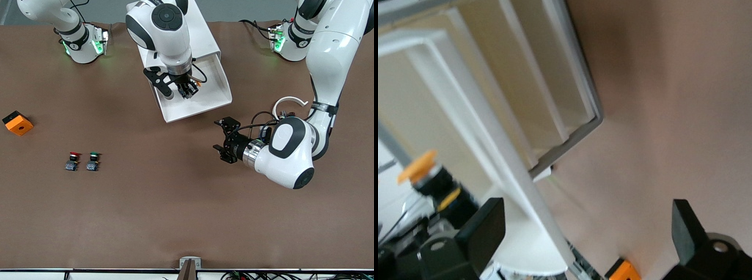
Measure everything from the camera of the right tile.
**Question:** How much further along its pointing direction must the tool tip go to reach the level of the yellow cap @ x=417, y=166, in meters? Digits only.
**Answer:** 0.172

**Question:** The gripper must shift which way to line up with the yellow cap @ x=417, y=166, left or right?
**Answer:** left

